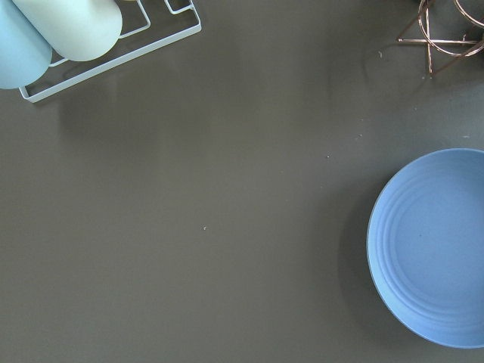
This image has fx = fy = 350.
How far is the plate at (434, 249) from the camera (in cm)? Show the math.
Real size ≈ 20.7 cm
Opposite edges: (425, 155), (425, 338)
Size in pixels = 338 - 155 = 183 px
Distance = focal length × real size / size in pixels = 350 × 20.7 / 183 = 39.6 cm
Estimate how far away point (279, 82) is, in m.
0.431
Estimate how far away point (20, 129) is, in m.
0.416
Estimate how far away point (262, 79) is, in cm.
43.0
